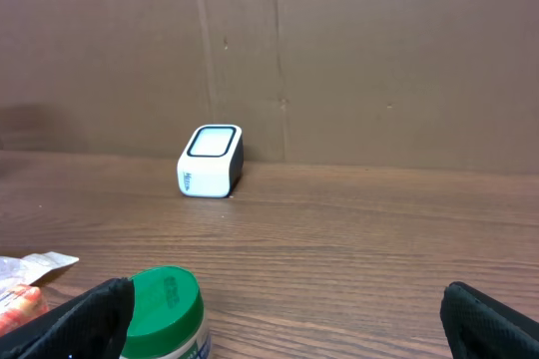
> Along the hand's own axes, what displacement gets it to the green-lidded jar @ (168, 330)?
left by 0.08 meters, down by 0.11 meters and forward by 0.08 meters
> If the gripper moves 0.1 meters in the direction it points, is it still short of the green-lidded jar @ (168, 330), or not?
no
